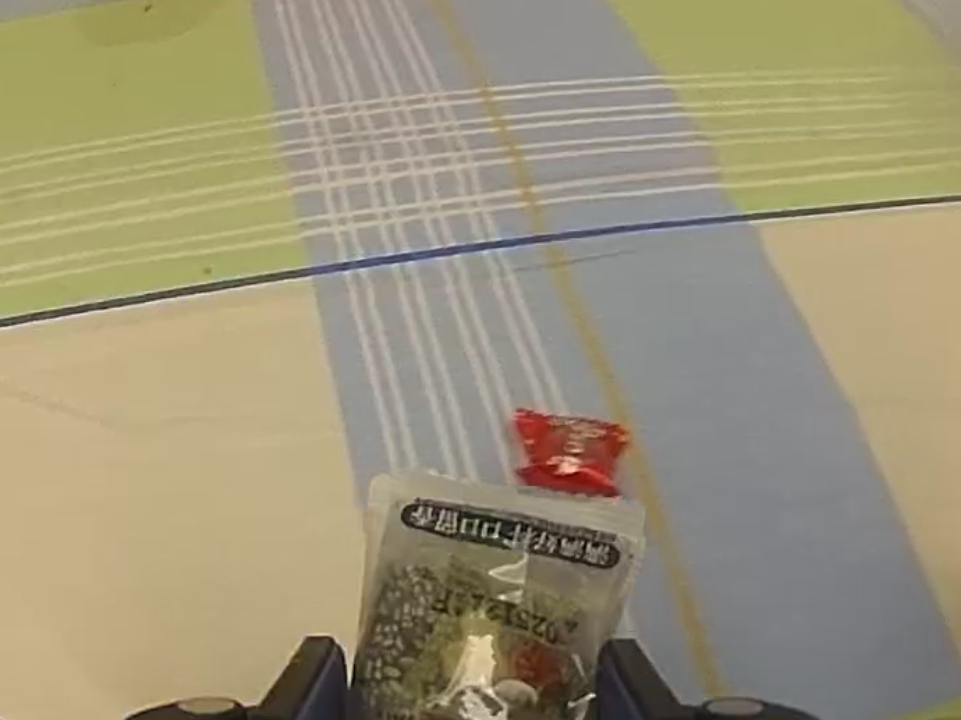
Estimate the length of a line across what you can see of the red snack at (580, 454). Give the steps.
True size: about 2.6 cm
Edge pixels: (522, 447), (619, 460)
Apparent size = sqrt((619 - 522)^2 + (460 - 447)^2) = 98 px
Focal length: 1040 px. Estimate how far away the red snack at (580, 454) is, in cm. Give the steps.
Distance from the camera = focal length * true size / apparent size = 1040 * 2.6 / 98 = 27.6 cm
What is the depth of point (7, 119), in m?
0.353
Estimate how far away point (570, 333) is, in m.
0.305
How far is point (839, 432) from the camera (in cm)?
29.0
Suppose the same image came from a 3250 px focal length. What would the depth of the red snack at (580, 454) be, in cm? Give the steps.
Distance from the camera = focal length * true size / apparent size = 3250 * 2.6 / 98 = 86.2 cm
